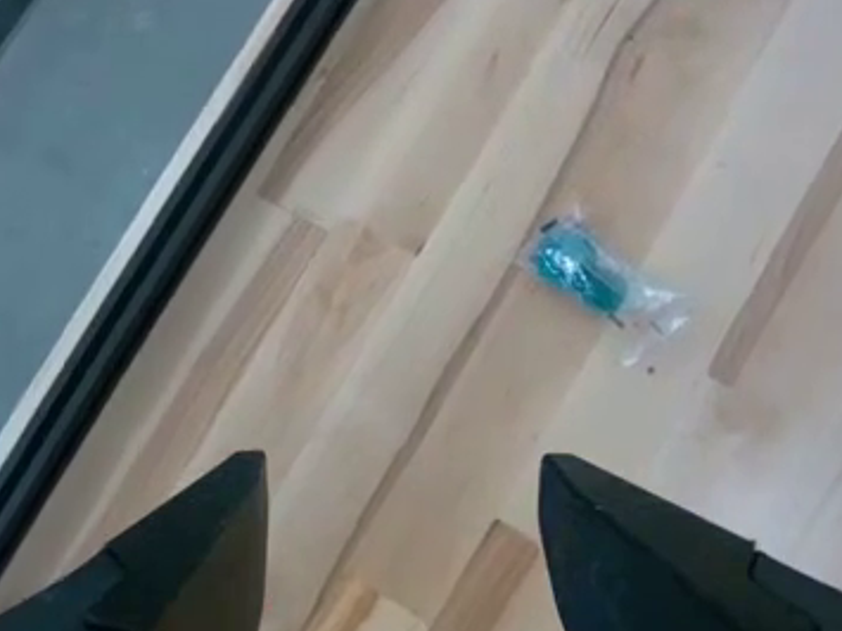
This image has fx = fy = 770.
lateral offset of the small teal candy from the gripper fingers, in cm? Tell me briefly.

Maybe 9.0 cm to the right.

From the fingertips, how far forward (along the gripper axis) is the small teal candy, in cm? Tell me briefly.

About 22.8 cm, forward only.

